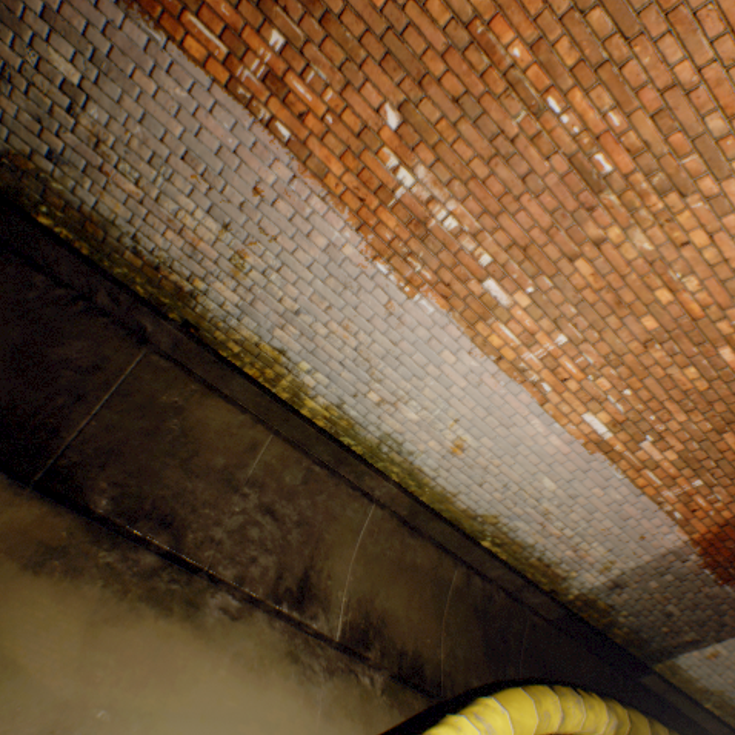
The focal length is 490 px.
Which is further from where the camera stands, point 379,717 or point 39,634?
point 379,717

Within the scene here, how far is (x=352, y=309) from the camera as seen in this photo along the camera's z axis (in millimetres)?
3968

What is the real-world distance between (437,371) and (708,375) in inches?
83.5

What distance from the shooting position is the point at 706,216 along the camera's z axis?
3.05m

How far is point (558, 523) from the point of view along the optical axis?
5048 millimetres

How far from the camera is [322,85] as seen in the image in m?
3.18

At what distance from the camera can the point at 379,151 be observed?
3.35 m

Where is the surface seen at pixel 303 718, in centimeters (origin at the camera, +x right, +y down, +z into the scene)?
(-46, 254, 333)

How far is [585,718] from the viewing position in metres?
4.53

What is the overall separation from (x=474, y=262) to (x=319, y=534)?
2667 mm

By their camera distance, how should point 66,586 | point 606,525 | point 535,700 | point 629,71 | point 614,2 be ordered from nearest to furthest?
point 614,2 < point 629,71 < point 66,586 < point 535,700 < point 606,525

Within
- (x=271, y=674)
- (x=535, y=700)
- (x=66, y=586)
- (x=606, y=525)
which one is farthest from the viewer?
(x=606, y=525)

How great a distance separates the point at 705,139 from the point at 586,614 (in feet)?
17.6

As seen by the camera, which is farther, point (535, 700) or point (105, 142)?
point (535, 700)

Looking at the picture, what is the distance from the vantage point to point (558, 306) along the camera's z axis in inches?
149

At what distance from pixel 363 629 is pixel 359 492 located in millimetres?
1229

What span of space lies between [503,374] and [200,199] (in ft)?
8.86

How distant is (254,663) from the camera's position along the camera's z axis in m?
3.36

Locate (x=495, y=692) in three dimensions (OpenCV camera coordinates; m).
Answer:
(1.11, 2.81, 3.99)

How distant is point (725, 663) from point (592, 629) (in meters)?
2.11

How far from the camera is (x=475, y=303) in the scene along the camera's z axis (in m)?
3.85

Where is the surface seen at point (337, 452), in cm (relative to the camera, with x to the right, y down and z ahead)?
(-28, 83, 460)

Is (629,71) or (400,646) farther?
(400,646)
